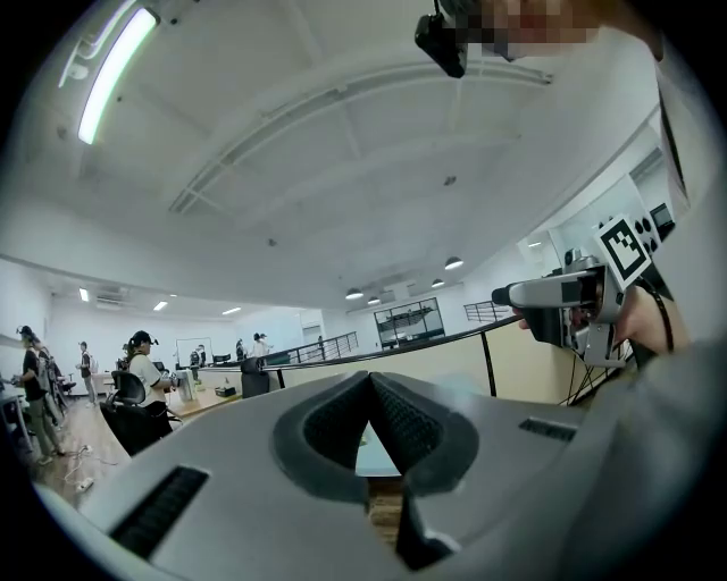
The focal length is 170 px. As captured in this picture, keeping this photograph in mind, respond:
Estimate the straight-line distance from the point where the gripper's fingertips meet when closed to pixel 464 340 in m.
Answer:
1.336

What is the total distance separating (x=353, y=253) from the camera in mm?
5002

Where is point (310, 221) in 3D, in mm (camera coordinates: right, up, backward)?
(-1179, 1416, -3393)

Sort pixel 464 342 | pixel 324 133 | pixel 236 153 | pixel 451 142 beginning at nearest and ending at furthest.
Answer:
pixel 464 342 → pixel 236 153 → pixel 324 133 → pixel 451 142

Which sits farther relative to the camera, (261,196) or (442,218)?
(442,218)

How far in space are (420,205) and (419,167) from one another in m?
1.017

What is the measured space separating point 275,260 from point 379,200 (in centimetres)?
284.7

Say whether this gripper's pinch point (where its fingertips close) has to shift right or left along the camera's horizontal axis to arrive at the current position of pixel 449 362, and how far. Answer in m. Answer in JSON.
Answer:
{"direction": "right", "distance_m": 0.622}

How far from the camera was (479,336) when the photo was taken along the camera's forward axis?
3.761 ft

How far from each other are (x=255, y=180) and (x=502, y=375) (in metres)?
3.775

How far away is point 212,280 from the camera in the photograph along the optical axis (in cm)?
236.3

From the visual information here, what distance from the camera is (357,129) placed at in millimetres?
1828

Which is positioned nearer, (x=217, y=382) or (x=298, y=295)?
(x=217, y=382)

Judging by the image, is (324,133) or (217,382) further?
(324,133)

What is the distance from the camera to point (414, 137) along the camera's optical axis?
2045 millimetres

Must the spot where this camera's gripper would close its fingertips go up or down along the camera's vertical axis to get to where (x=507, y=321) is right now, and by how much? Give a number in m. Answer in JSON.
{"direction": "down", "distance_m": 0.205}

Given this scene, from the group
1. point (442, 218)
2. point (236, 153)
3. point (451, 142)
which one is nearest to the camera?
point (236, 153)

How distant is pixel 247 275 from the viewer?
3.102 m

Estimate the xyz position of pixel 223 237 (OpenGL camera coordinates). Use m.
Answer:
(-2.678, 0.954, -2.589)

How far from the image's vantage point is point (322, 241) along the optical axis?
4143 mm

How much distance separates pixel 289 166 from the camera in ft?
6.889

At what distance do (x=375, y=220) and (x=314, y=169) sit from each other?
5.966ft

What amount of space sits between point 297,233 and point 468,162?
3.794 meters

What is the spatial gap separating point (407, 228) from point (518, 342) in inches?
147.16

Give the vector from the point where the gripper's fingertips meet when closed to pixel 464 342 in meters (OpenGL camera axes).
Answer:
(0.734, -0.356, -1.060)

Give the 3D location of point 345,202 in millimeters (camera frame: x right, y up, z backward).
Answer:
(-400, 1679, -3114)

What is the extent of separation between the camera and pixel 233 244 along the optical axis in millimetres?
2816
